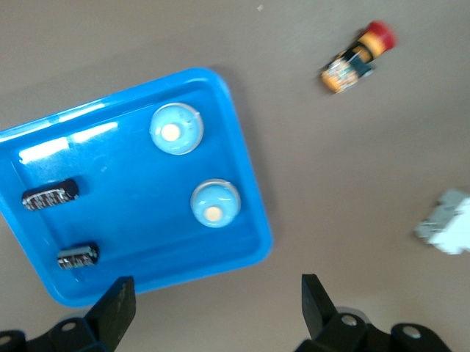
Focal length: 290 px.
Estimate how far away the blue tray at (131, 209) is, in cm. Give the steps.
Actual span ≈ 32.3 cm
Edges: (11, 228), (248, 158)
Span in pixels = √((248 − 11)² + (228 − 158)²) = 247 px
Depth = focal length × actual span / span in pixels = 290 × 32.3 / 247 = 37.9 cm
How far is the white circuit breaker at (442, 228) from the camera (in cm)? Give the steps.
Actual span ≈ 7.5 cm
Edges: (442, 195), (442, 251)
Span in pixels = 251 − 195 = 56 px
Depth = focal length × actual span / span in pixels = 290 × 7.5 / 56 = 38.8 cm
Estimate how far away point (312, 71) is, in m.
0.34
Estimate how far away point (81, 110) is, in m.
0.33
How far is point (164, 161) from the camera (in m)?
0.38
